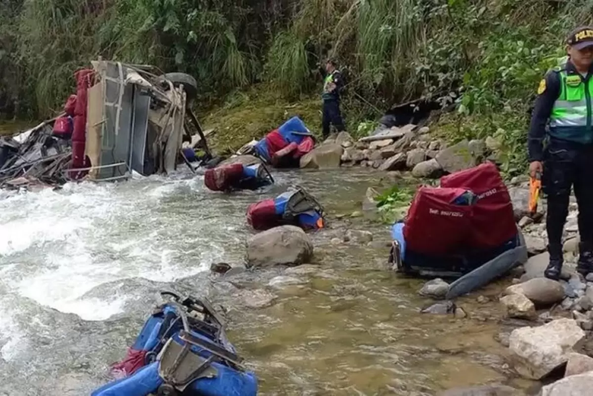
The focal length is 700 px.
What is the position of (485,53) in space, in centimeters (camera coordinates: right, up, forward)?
(223, 171, 832)

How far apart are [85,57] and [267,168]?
28.8 ft

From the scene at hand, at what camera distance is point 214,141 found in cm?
1226

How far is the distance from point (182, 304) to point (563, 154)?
226 cm

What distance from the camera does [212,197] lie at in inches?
327

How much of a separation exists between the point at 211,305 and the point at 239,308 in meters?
0.18

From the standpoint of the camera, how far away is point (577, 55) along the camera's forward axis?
3.81 metres

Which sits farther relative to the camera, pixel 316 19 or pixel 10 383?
pixel 316 19

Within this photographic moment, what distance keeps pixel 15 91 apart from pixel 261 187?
39.4 ft

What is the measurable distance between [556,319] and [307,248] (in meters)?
2.16

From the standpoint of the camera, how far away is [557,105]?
3939 mm

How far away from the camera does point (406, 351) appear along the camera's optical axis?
3580mm

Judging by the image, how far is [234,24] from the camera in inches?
558

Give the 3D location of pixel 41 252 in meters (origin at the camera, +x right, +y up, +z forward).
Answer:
(-2.18, -0.47, 6.01)

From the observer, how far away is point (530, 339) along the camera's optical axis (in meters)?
3.21

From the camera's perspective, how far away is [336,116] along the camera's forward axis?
1102 cm

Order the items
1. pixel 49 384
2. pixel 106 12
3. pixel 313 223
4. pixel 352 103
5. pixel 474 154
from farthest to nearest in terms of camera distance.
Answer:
pixel 106 12, pixel 352 103, pixel 474 154, pixel 313 223, pixel 49 384

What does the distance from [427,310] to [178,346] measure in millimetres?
1792

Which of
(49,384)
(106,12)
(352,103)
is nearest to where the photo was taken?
(49,384)

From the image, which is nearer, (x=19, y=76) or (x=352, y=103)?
(x=352, y=103)

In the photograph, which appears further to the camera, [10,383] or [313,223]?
[313,223]

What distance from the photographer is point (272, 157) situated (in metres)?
10.2

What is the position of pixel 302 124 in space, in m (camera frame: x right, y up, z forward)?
(0.09, 1.10, 10.58)
